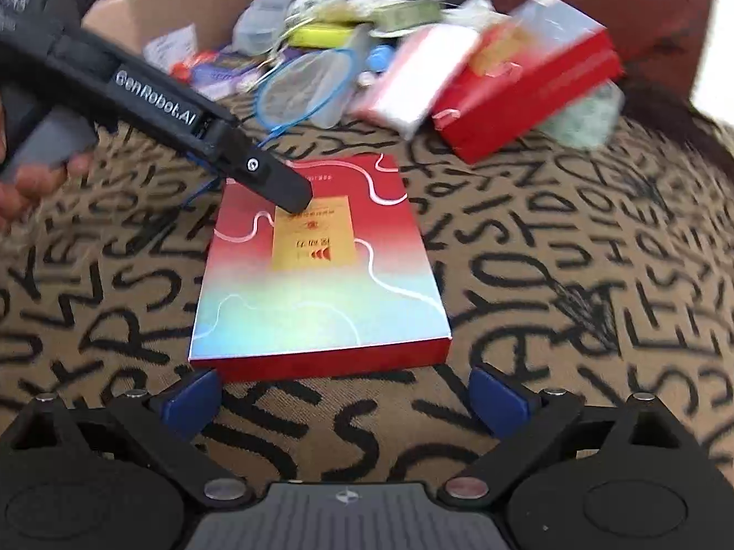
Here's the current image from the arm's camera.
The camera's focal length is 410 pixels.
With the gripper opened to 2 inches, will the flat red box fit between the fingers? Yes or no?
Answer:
No
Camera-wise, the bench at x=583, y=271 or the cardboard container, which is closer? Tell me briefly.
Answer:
Should be the bench.
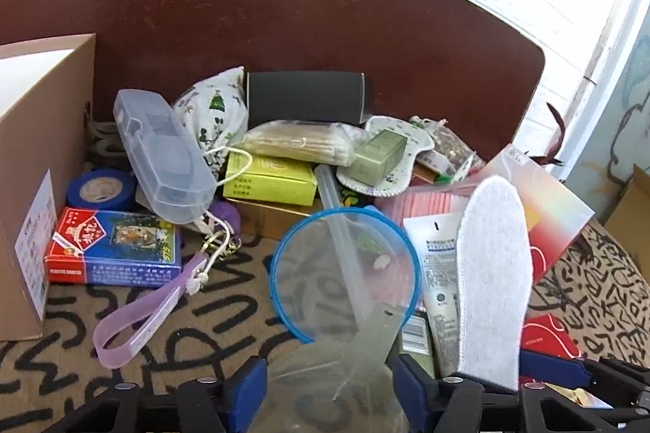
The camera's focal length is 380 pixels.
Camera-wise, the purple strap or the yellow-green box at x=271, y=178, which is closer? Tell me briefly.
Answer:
Should be the purple strap.
